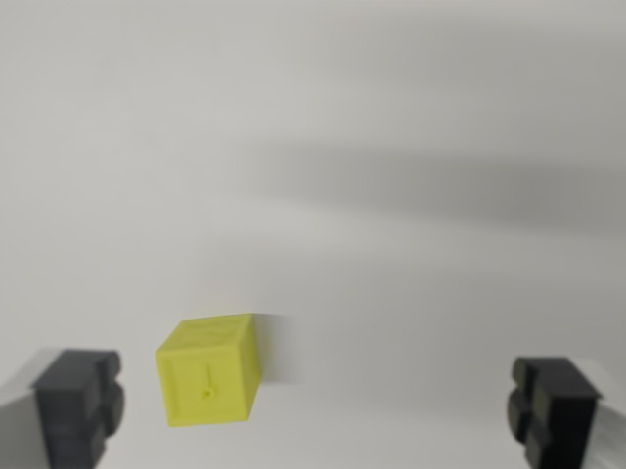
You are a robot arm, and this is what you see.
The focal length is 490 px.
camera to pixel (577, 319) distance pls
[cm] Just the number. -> 36.4
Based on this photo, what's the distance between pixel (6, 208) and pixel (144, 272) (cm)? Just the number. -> 10.4
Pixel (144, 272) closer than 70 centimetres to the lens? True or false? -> true
